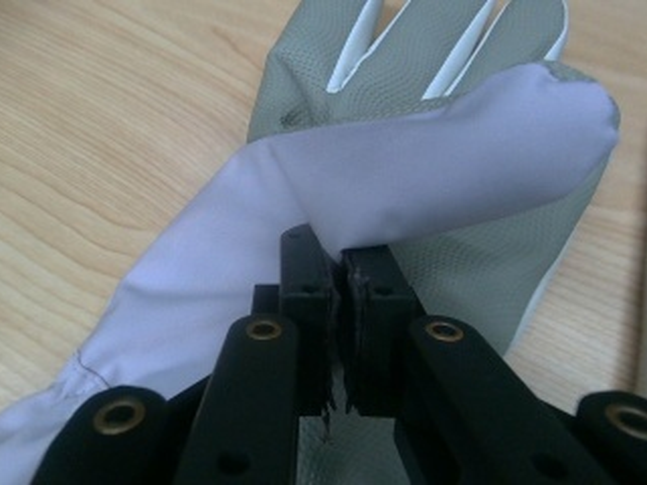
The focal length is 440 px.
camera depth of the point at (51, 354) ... 137 millimetres
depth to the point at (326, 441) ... 88 millimetres
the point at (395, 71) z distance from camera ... 122 millimetres
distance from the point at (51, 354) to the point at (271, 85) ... 112 millimetres
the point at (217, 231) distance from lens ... 99 millimetres
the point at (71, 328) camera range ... 141 millimetres
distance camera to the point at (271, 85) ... 127 millimetres
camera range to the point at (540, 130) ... 68 millimetres
